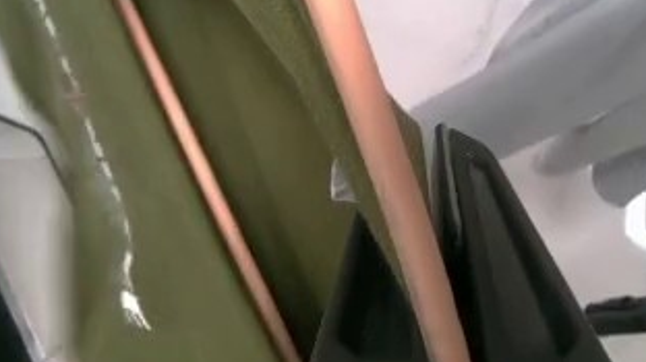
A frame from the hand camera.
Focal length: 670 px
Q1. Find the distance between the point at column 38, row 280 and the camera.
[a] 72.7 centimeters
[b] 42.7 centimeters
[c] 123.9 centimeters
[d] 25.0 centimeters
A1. a

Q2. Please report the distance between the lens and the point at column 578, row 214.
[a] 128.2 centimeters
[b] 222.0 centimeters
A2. a

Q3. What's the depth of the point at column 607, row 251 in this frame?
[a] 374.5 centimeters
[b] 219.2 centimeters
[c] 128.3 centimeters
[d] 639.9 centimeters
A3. c

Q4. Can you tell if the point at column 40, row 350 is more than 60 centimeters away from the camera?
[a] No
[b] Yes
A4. b

